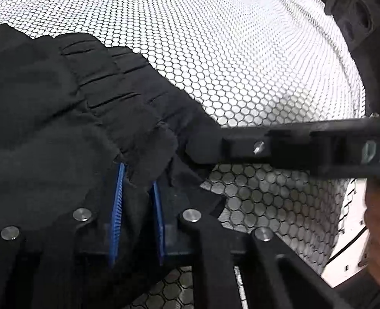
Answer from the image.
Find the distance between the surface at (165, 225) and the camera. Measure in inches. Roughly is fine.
I'd estimate 3in.
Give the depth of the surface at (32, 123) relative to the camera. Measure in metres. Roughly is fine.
About 0.14m.
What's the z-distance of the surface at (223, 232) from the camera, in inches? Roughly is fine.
The surface at (223, 232) sits about 3in away.
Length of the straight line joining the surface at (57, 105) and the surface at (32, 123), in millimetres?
Around 24mm, point to point.
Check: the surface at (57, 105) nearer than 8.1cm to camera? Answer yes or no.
No.
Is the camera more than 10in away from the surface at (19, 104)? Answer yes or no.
No.
